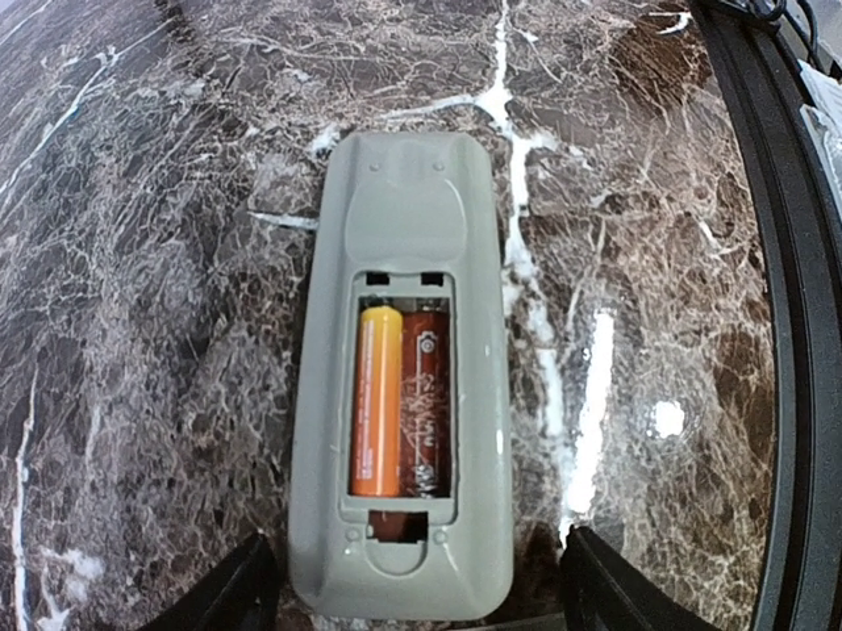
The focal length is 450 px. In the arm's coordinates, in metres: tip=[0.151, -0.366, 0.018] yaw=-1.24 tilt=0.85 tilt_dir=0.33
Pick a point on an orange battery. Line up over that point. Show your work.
Orange battery: pixel (375, 473)
Where the gripper would land: (420, 556)
Offset right in the image ≈ -0.010 m
Offset up in the image ≈ 0.018 m
Image right, in the arm's axes = (cos(yaw), sin(yaw)) = (cos(-1.24), sin(-1.24)) = (0.325, -0.946)
Image up, in the arm's axes = (-sin(yaw), cos(yaw)) = (0.946, 0.325)
Move = offset right * image right + offset up * image up = -0.010 * (0.325, -0.946) + 0.018 * (0.946, 0.325) = (0.014, 0.015) m
New position = tip + move = (0.151, -0.366) + (0.014, 0.015) = (0.165, -0.351) m
Distance to move = sqrt(0.014^2 + 0.015^2) = 0.021 m
Lined up already (within 0.02 m)? 0.021 >= 0.02, so no
